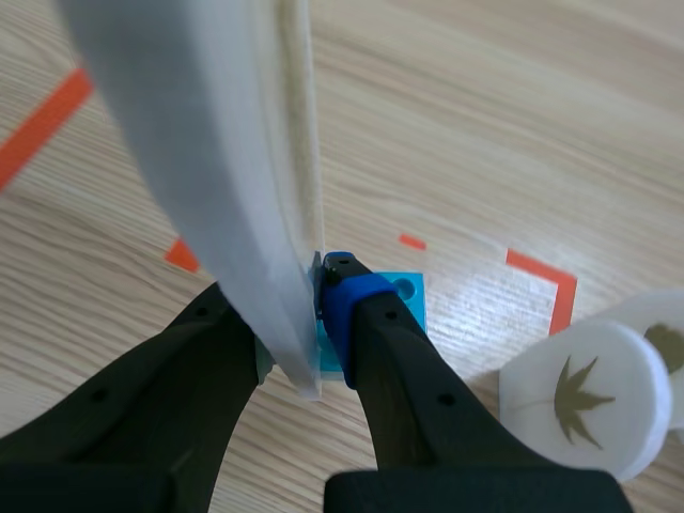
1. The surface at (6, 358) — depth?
roughly 7.4 in
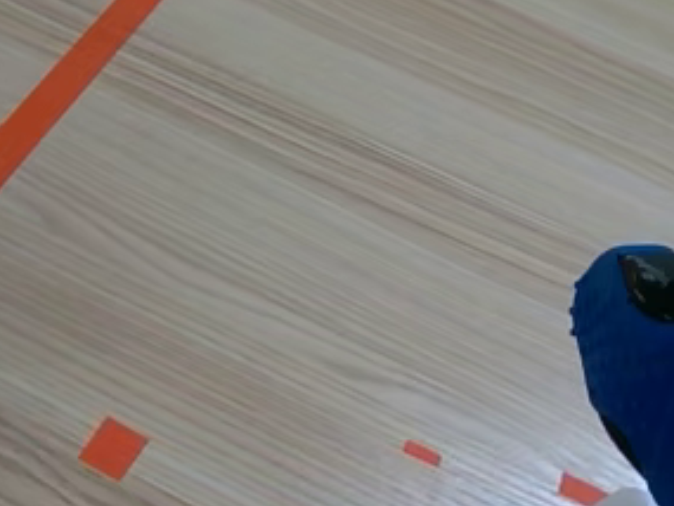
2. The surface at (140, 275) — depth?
roughly 15.3 in
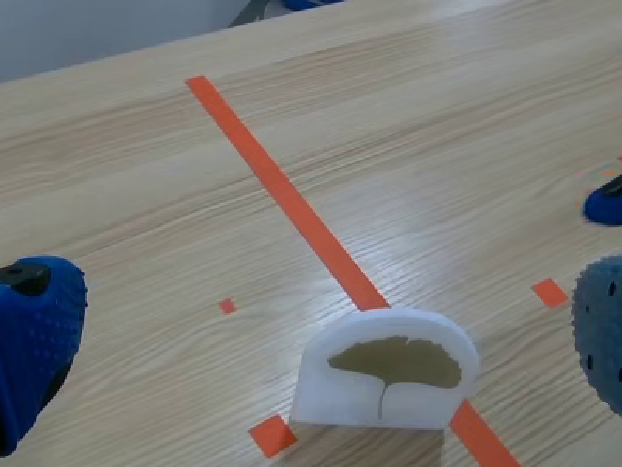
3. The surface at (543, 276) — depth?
roughly 17.0 in
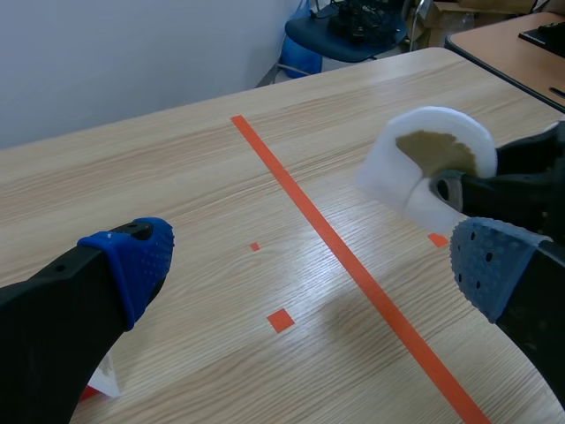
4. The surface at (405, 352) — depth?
roughly 12.8 in
